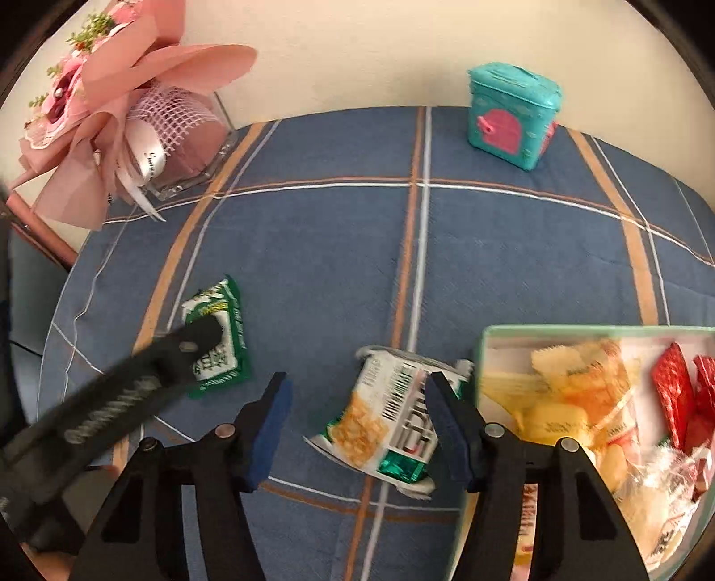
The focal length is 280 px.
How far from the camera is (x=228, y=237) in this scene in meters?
0.215

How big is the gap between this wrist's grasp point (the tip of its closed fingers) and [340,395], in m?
0.029

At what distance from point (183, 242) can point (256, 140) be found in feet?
0.537

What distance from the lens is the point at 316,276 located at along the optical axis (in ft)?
0.610

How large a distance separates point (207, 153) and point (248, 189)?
0.116 metres

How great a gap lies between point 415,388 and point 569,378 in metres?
0.080

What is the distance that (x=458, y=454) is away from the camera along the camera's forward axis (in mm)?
68

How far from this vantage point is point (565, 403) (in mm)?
95

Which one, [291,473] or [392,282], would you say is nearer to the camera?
[291,473]

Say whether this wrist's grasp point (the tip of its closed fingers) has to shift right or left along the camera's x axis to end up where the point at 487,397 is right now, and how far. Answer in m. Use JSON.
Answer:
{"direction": "right", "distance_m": 0.061}

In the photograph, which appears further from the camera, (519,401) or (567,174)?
(567,174)

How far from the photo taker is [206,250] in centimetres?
21.3

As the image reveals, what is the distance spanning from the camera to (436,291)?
17.0 centimetres

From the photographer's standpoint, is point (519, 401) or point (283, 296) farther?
point (283, 296)

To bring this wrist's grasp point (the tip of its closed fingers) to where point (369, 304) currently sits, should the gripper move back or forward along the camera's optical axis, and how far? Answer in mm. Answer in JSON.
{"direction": "forward", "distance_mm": 43}

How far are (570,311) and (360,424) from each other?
0.519 feet

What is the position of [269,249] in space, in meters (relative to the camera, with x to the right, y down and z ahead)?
(-0.067, -0.045, 0.202)

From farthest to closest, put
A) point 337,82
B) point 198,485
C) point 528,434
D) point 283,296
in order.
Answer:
point 337,82 > point 283,296 > point 528,434 > point 198,485

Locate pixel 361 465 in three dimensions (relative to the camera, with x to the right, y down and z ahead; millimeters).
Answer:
(2, 73, 113)

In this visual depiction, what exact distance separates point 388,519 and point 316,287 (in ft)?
0.502

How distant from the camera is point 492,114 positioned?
17.2 cm

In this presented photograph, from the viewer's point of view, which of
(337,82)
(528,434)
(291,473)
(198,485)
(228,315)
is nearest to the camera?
(198,485)

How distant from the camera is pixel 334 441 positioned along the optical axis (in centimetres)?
12.2

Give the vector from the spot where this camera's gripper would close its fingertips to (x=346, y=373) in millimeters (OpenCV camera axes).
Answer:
(-6, 2, 28)

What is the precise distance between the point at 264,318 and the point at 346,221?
0.093 meters

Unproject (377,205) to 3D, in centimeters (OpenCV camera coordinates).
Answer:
(1.7, -7.9, 20.3)

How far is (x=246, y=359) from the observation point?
0.160 metres
